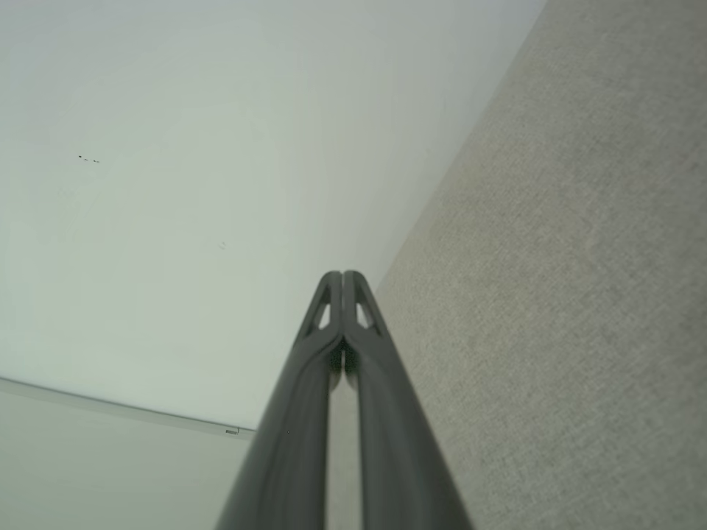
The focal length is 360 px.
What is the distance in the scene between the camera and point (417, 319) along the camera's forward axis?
1.109 ft

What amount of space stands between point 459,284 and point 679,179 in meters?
0.152

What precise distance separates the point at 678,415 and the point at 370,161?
1.761ft

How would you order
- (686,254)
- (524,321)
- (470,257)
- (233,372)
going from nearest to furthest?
(686,254) → (524,321) → (470,257) → (233,372)

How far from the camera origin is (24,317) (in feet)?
2.502

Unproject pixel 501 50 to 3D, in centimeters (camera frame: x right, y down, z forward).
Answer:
(21.6, -31.3, 52.3)

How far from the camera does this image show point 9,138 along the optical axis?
540 millimetres

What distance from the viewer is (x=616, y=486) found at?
143mm

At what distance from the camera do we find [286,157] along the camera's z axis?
59.9 centimetres

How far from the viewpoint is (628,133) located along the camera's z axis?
0.184m

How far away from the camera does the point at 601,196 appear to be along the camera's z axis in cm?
18.8

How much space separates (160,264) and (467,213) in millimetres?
626

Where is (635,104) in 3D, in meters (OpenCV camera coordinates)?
(0.145, -0.083, 0.184)

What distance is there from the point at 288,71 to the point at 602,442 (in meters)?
0.561

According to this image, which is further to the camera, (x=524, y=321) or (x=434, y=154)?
(x=434, y=154)

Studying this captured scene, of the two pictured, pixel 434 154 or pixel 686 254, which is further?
pixel 434 154

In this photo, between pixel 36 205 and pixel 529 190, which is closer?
pixel 529 190

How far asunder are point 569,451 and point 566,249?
100mm

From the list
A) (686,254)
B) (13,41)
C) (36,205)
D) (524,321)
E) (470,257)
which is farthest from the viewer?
(36,205)

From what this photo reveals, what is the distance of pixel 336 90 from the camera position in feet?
1.792

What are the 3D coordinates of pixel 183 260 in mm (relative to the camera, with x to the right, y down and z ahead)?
(-339, -9, 702)

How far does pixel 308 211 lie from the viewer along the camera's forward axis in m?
0.653

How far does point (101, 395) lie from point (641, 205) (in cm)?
114.5
